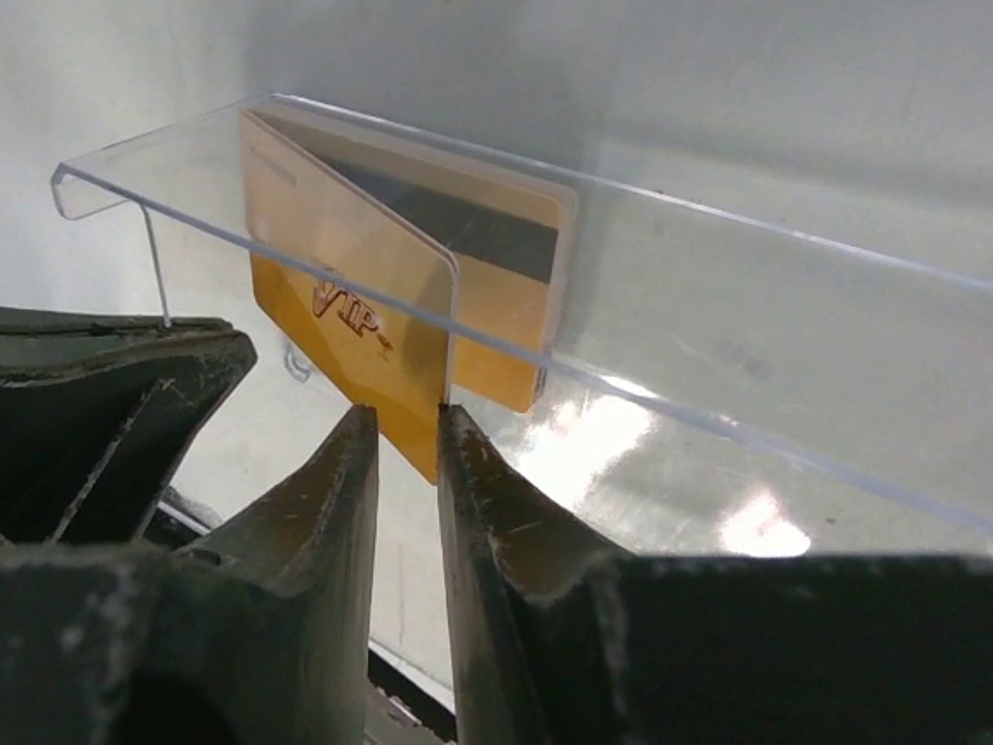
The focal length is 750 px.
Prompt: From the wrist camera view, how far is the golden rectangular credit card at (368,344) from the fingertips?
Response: 0.016 metres

